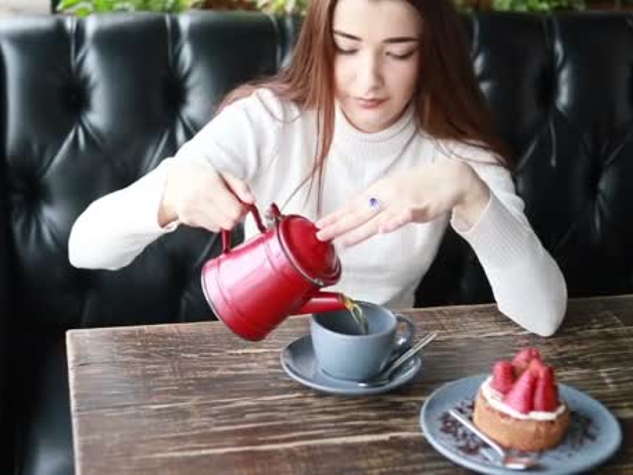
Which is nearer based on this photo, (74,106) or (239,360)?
(239,360)

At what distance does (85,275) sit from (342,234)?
786 mm

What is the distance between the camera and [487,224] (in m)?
1.21

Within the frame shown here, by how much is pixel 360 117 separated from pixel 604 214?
589 millimetres

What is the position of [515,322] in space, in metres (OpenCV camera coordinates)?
(0.25, 0.11, 1.29)

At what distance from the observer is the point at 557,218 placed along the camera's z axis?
5.95 ft

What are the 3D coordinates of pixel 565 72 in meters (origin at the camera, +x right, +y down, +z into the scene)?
(0.43, -0.28, 1.79)

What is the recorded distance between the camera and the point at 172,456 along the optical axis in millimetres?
938

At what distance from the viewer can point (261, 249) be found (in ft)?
3.31

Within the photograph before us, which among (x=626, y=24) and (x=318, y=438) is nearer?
(x=318, y=438)

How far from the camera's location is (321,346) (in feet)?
3.52

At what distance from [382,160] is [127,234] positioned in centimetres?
40

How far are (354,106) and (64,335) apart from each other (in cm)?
64

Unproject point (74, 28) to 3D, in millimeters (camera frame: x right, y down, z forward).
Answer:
(-389, -336, 1635)

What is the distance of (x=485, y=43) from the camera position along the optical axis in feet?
5.72

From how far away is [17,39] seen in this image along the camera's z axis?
1.61 metres

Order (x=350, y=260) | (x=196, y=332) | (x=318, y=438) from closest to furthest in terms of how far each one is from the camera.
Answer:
(x=318, y=438) < (x=196, y=332) < (x=350, y=260)

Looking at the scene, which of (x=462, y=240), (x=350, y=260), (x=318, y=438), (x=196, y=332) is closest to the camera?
(x=318, y=438)

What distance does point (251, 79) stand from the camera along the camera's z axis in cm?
166

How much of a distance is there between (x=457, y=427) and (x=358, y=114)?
0.60m

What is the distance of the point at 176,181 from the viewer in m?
1.18

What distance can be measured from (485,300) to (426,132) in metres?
0.43

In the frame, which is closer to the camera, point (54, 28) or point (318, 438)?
point (318, 438)
